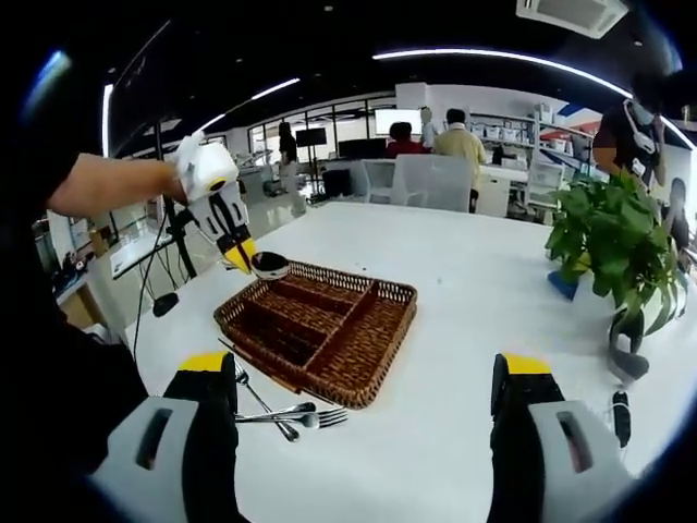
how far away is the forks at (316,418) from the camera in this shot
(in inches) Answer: approx. 10in
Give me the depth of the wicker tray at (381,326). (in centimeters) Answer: approx. 42cm
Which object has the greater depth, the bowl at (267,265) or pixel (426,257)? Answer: pixel (426,257)
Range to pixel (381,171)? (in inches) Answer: approx. 80in
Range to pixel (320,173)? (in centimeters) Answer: approx. 536cm
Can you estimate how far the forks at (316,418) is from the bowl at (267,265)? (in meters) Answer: approx. 0.23m
